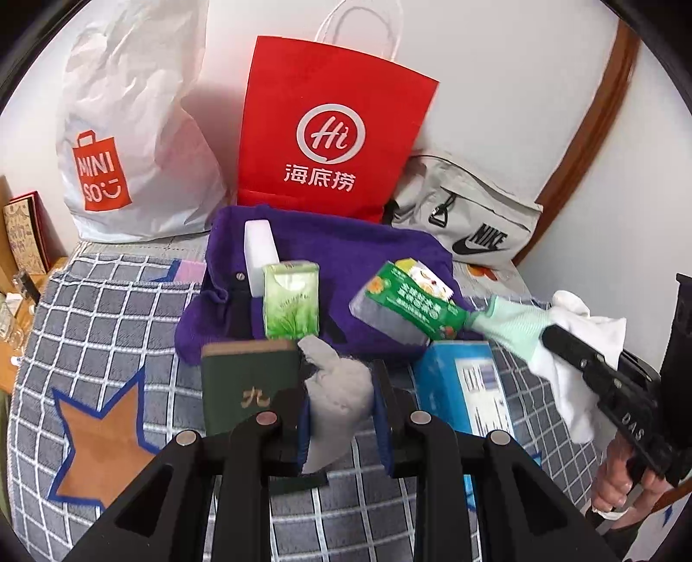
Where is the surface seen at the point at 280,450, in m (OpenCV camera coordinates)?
(-0.018, 0.045, 0.069)

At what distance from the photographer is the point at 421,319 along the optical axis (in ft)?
1.018

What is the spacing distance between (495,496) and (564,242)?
74.8 centimetres

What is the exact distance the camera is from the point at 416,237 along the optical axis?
1.338 ft

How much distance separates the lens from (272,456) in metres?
0.066

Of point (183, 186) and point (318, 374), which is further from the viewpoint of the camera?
point (183, 186)

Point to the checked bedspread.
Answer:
[108, 311]

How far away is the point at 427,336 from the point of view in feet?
1.017

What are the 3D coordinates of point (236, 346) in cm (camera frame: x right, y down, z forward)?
(-8.1, 3.5, 19.2)

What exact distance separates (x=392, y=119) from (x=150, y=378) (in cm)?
39.5

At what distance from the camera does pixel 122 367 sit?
0.633ft

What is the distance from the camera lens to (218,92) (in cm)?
27.9

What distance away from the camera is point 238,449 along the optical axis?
0.206 feet

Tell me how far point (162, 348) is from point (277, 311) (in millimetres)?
127

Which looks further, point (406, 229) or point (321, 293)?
point (406, 229)

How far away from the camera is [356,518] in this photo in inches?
7.07

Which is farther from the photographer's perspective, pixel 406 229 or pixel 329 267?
pixel 406 229

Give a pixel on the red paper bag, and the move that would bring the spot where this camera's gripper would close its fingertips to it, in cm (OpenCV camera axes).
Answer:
(332, 126), offset (-1.1, -24.7, 14.3)

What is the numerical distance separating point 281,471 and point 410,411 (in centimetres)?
4.6
